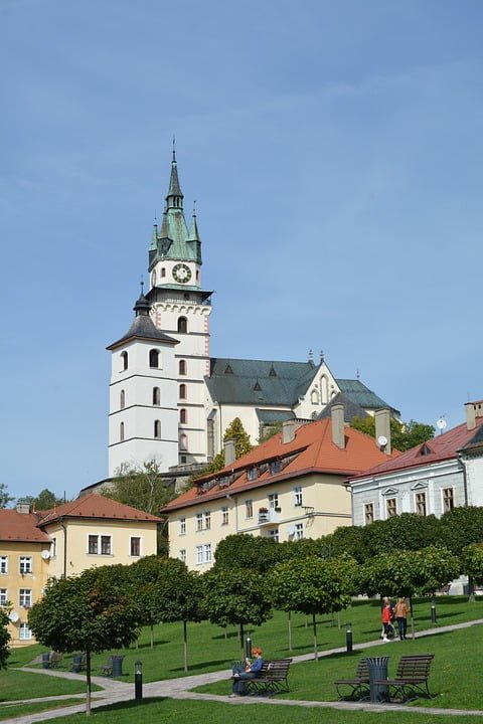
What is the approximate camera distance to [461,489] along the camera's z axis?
5750 cm

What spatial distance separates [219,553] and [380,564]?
26.9 meters

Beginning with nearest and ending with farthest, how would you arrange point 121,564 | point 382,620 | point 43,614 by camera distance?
point 43,614, point 382,620, point 121,564

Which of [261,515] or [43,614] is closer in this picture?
[43,614]

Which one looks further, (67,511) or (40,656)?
(67,511)

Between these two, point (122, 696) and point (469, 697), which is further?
point (122, 696)

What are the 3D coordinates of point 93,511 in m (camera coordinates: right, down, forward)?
(-9.48, 9.55, 75.75)

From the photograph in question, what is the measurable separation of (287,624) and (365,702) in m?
24.5

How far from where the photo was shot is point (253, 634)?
46.3 metres

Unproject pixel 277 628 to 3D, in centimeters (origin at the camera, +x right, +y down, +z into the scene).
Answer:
(143, 1071, 4750)

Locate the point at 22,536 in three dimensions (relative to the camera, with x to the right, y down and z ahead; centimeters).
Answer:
(-1396, 1114, 7562)

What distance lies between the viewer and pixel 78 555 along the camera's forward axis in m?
74.4

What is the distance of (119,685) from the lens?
3669cm

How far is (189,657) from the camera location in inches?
1654

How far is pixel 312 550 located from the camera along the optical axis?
5812cm

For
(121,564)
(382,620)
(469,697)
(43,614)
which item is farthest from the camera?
(121,564)

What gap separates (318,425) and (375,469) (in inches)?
467

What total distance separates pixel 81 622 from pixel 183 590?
42.7 feet

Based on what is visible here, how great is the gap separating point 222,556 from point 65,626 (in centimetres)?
3443

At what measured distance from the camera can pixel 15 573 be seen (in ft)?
245

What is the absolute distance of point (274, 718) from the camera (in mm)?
23906

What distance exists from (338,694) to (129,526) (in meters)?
51.5

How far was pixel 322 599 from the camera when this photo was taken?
36.3 m
